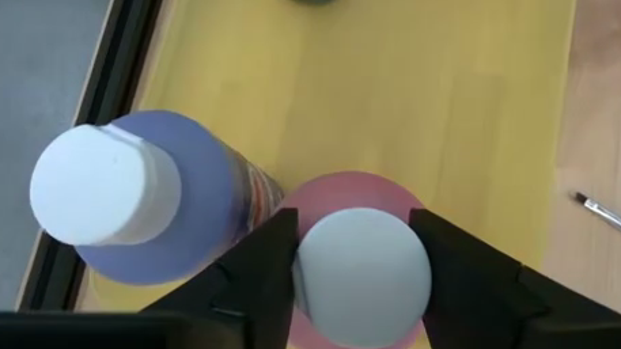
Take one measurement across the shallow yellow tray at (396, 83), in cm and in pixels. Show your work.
Physical size ≈ 25.4 cm
Opposite edges: (155, 32), (563, 84)
Apparent size = sqrt((563 - 155)^2 + (84 - 32)^2) = 411 px
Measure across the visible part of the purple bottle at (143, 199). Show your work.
Physical size ≈ 4.9 cm
Opposite edges: (92, 268), (200, 125)
Apparent size = sqrt((200 - 92)^2 + (268 - 125)^2) = 179 px
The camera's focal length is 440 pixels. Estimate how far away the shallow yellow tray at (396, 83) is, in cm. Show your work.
Depth = focal length * physical size / apparent size = 440 * 25.4 / 411 = 27.2 cm
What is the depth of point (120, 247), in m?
0.116
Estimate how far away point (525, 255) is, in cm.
23.8
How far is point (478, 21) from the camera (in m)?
0.267
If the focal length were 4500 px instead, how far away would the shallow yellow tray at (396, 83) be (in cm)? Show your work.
Depth = focal length * physical size / apparent size = 4500 * 25.4 / 411 = 278.1 cm
